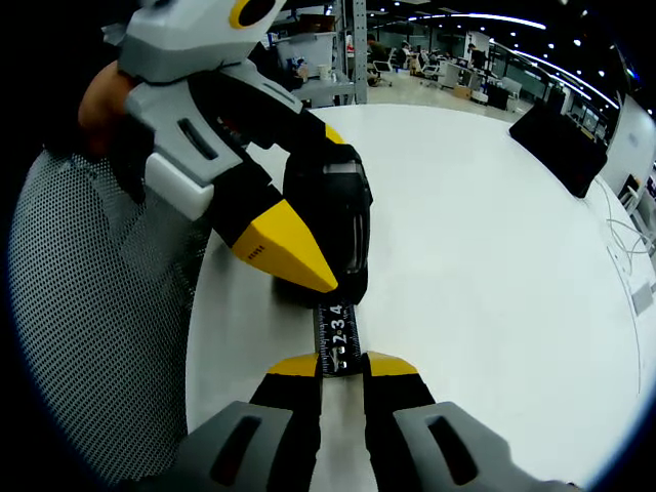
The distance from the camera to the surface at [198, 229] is 19.4 centimetres.
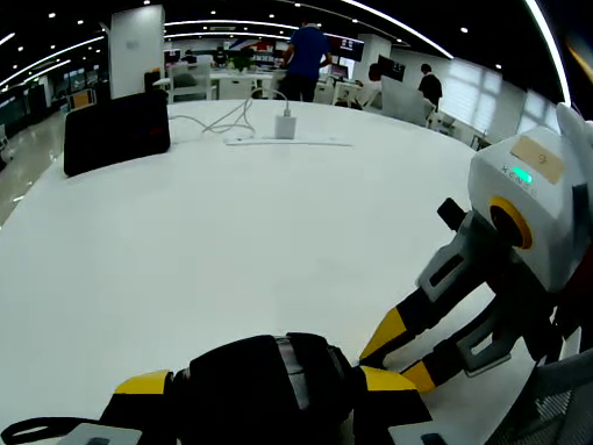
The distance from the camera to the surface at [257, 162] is 41.9 centimetres.
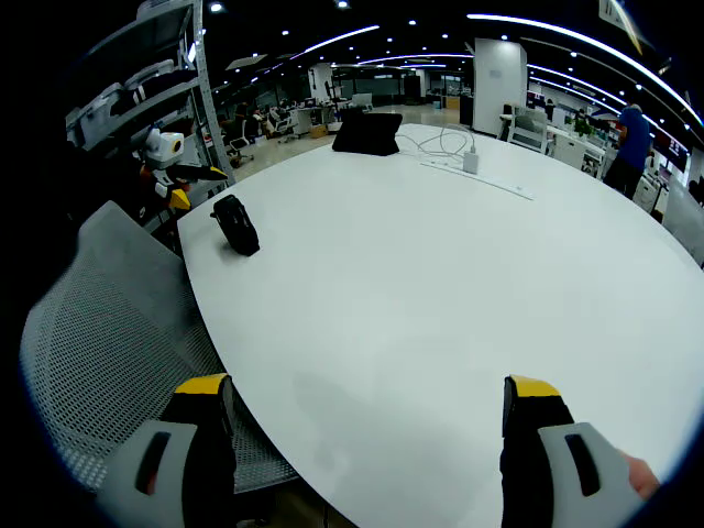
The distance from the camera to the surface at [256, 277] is 30.4 centimetres.
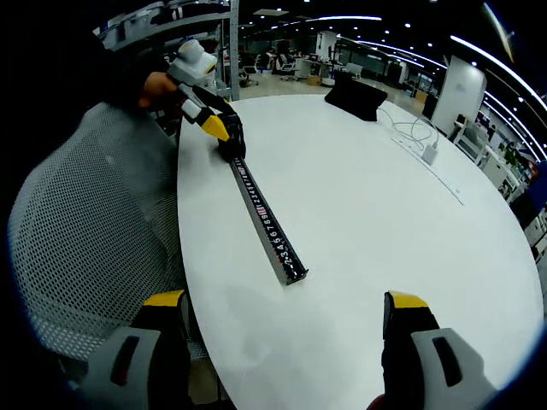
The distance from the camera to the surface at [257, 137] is 39.4 centimetres.
